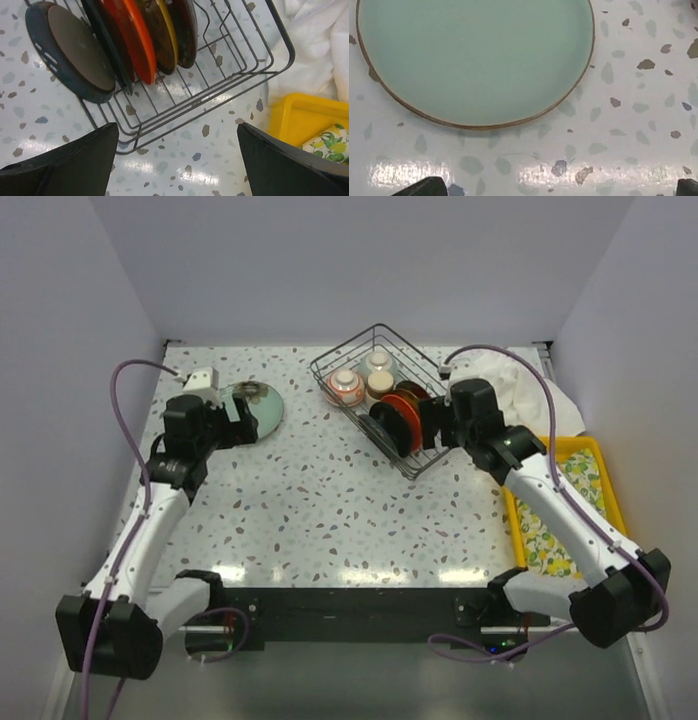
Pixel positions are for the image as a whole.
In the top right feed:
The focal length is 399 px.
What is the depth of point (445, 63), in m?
0.35
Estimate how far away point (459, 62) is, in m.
0.35
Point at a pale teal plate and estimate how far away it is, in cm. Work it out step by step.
Location: (476, 23)
Endpoints: (356, 23), (594, 23)
Size in the image = 594 − 356 = 238 px
Real size ≈ 19.8 cm
Depth = focal length × real size / size in the image = 399 × 19.8 / 238 = 33.2 cm
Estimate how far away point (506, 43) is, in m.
0.36
